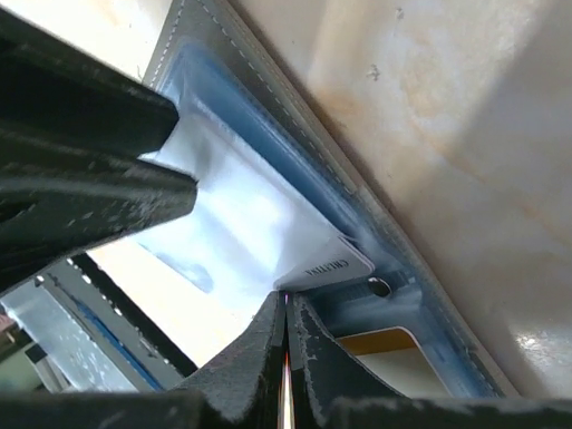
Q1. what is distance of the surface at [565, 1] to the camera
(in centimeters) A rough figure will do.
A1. roughly 6 centimeters

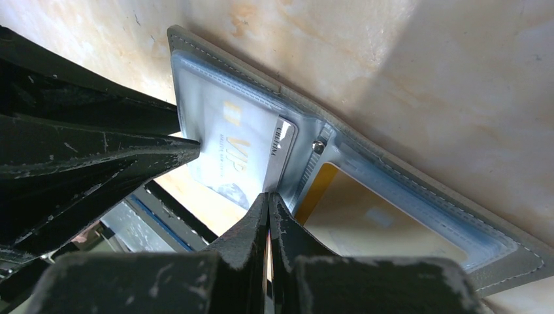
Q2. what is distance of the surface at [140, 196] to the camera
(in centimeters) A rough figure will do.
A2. roughly 35 centimeters

